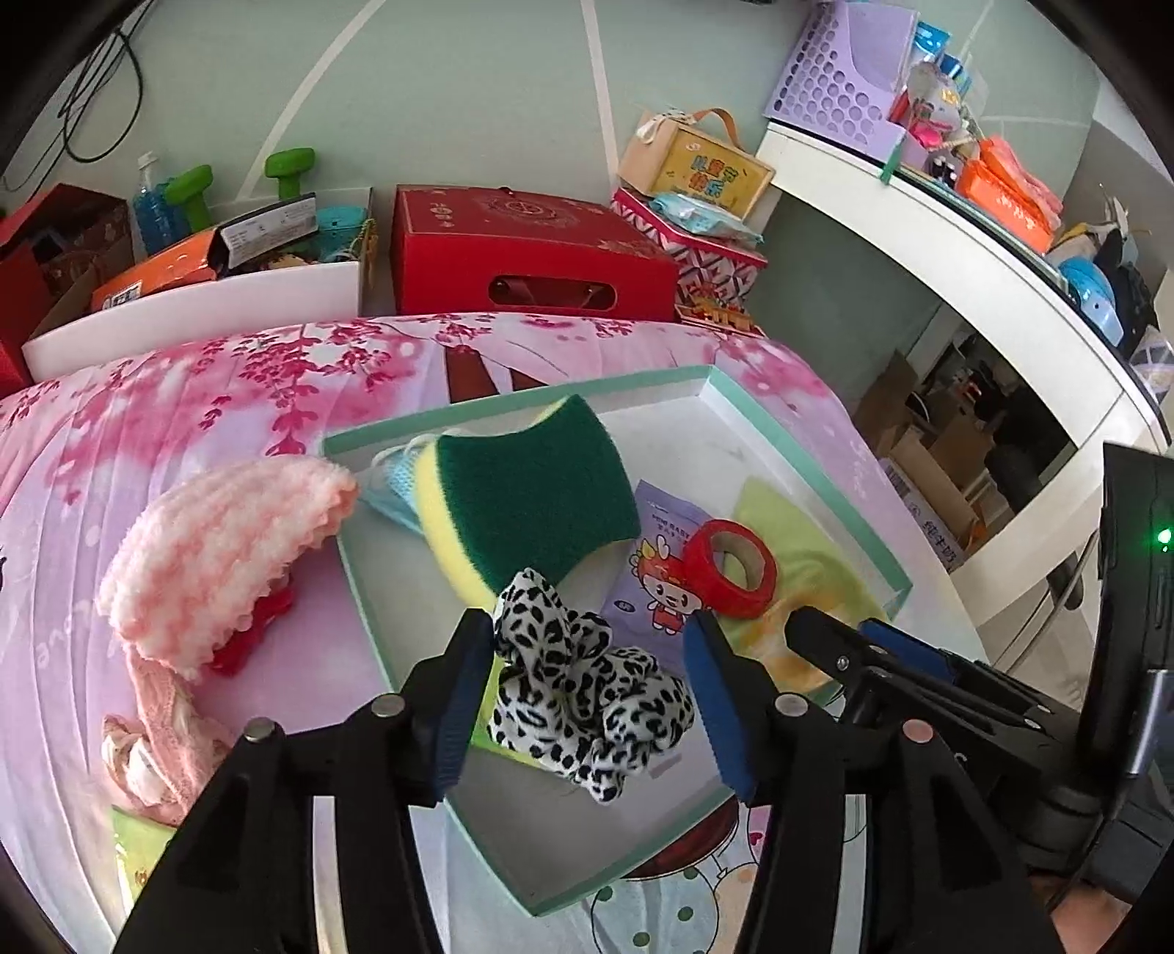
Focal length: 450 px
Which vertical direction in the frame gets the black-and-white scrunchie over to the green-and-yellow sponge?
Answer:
up
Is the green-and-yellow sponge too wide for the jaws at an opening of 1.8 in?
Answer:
yes
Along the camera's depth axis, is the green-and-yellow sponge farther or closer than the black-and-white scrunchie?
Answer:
farther
